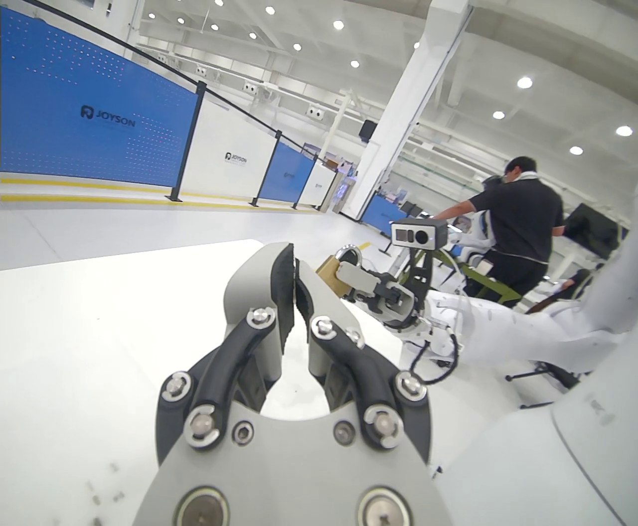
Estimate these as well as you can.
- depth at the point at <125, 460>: 22.4 centimetres
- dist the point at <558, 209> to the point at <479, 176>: 604.7 centimetres
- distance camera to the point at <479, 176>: 633.7 centimetres
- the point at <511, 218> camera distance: 160.7 centimetres
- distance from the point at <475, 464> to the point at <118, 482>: 45.6 centimetres
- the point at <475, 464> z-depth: 32.4 centimetres
